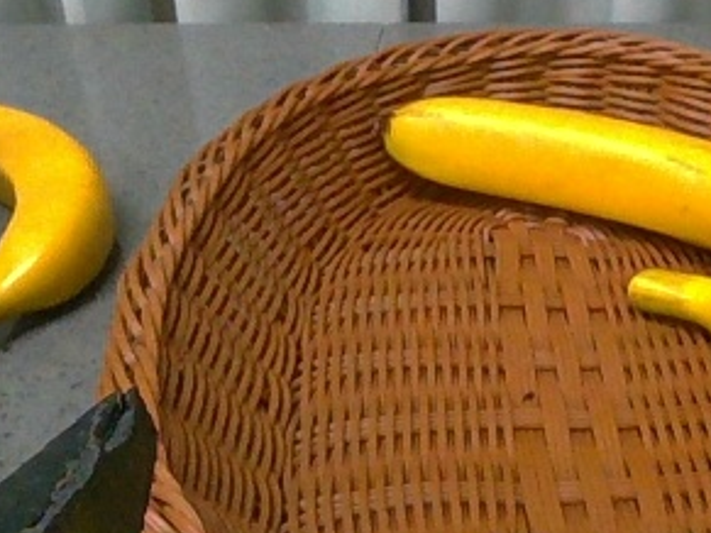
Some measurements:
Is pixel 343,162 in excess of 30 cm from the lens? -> Yes.
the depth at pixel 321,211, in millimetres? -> ~382 mm.
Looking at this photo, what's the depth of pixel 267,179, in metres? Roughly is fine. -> ~0.36 m.
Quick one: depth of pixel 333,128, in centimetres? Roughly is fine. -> ~39 cm.
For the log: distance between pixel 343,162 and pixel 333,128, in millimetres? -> ~15 mm.
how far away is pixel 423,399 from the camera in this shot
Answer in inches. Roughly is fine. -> ~12 in.
